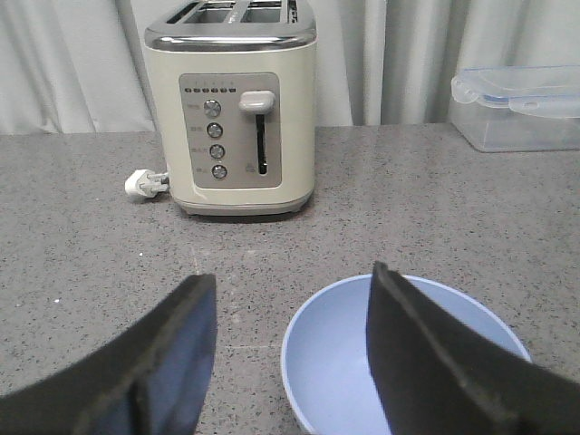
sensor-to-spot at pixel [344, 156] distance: 57.7 centimetres
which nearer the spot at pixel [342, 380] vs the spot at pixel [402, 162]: the spot at pixel [342, 380]
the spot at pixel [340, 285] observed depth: 28.9 centimetres
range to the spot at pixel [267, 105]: 35.5 centimetres
